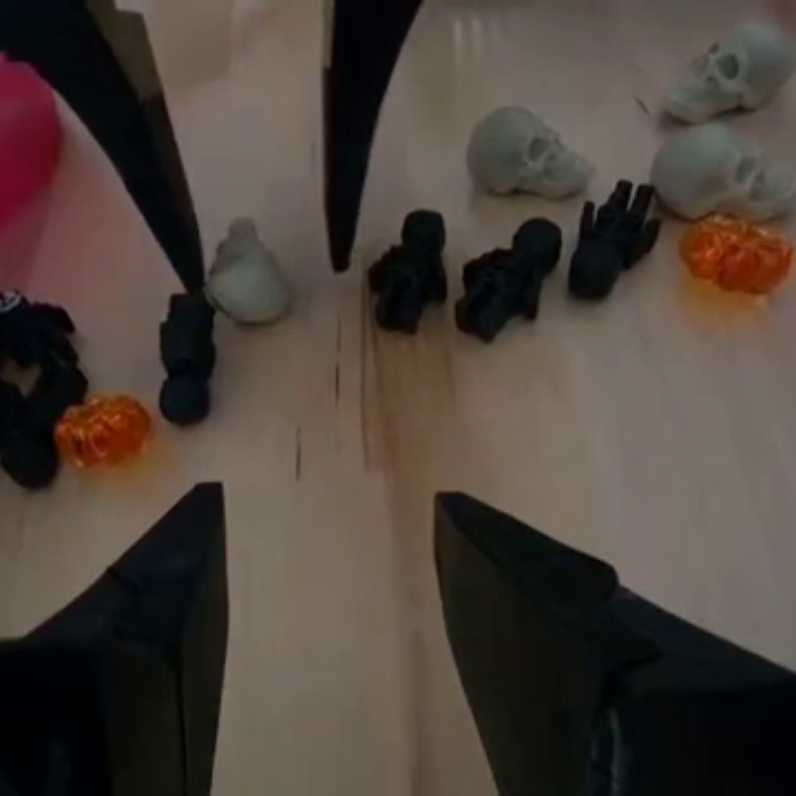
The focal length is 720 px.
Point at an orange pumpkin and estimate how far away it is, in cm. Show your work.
Pixel: (735, 253)
Edges: (725, 287), (746, 224)
Apparent size = √((746 - 725)² + (287 - 224)²) = 66 px
Real size ≈ 1.5 cm
Distance = focal length × real size / apparent size = 720 × 1.5 / 66 = 16.4 cm
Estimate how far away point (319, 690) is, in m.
0.14
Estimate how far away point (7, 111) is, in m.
0.25
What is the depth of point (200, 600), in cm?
7.1
